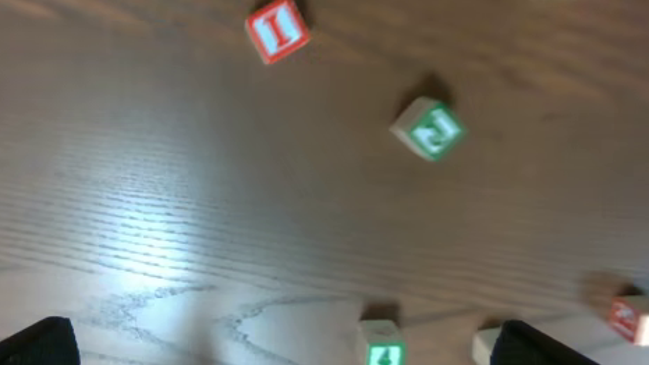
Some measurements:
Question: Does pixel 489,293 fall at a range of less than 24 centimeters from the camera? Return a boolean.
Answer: false

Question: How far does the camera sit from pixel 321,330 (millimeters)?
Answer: 374 millimeters

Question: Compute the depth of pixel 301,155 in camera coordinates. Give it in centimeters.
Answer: 32.8 centimeters

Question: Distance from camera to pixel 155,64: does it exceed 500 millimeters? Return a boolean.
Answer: false

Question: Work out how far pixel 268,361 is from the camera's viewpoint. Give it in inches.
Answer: 14.7 inches

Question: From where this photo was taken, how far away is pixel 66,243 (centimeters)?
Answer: 31.6 centimeters

